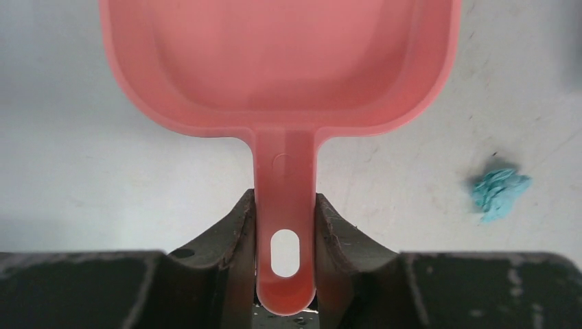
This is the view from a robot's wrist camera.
Guess how far pixel (24, 48) is from the lens. In inches, please. Just the number.
Answer: 7.8
How far away does pixel (321, 266) sit from the point where this was shot, in inches? Just the number.
Answer: 3.7
Pixel (321, 266) is how far from pixel (79, 260), in inches? Just the number.
Answer: 2.9
So how far away from us is pixel (318, 29) in this picture, in inches? Just the number.
Answer: 5.5
